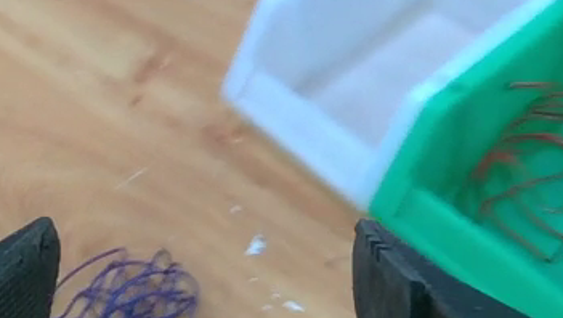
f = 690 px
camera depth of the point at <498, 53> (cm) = 34.7
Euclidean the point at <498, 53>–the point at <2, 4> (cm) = 39.5
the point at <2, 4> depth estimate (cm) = 54.5
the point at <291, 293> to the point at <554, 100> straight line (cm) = 19.0
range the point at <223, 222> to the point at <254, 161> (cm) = 4.6
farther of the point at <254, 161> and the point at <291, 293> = point at <254, 161>
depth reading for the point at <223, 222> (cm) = 39.4
